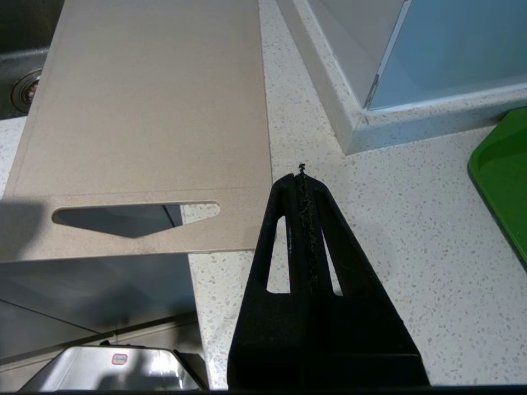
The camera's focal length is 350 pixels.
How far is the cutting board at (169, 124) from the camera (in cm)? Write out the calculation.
Physical size ~ 25.6 cm
Edge pixels: (22, 132), (266, 119)
Apparent size = sqrt((266 - 22)**2 + (132 - 119)**2) = 244 px
Distance = focal length * physical size / apparent size = 350 * 25.6 / 244 = 36.7 cm
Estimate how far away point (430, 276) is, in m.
0.305
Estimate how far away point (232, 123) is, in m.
0.373
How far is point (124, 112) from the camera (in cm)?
37.9
